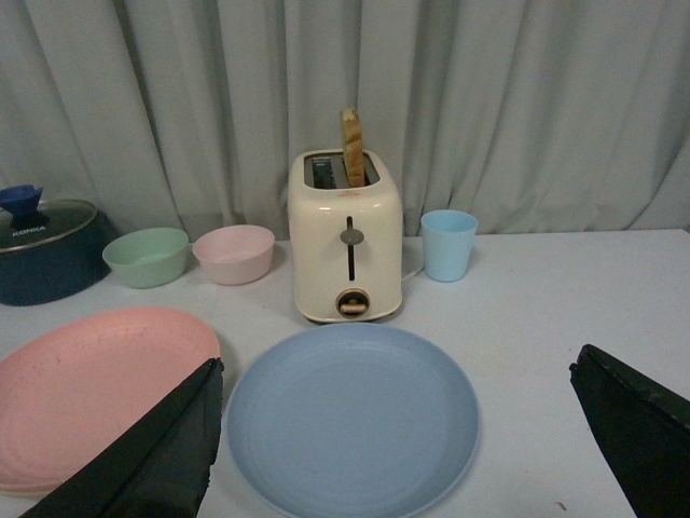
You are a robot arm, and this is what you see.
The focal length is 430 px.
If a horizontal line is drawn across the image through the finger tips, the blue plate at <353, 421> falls below it.
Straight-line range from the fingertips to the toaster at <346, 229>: 36 cm.
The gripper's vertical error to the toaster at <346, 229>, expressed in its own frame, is 13 cm down.
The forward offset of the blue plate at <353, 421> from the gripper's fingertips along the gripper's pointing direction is 19 cm.
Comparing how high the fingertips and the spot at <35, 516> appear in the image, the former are higher.
